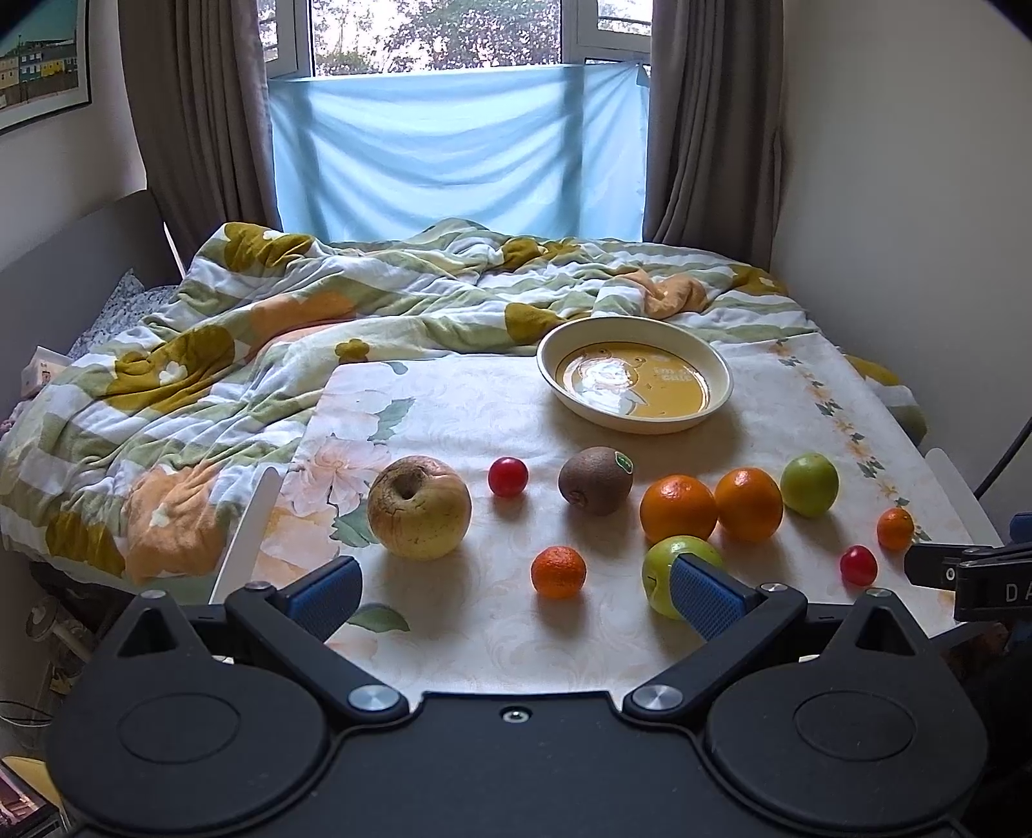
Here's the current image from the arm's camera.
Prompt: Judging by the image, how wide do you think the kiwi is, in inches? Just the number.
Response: 2.0

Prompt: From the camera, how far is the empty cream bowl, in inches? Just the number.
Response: 19.1

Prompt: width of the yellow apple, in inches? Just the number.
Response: 2.7

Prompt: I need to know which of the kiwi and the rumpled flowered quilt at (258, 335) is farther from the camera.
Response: rumpled flowered quilt

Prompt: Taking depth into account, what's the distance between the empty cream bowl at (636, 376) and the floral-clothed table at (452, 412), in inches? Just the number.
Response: 7.6

